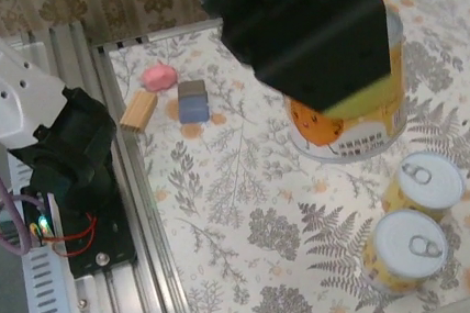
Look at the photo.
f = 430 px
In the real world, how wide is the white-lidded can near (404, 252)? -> Around 93 mm
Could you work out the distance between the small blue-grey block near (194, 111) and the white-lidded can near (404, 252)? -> Around 320 mm
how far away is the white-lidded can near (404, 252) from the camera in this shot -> Around 425 mm
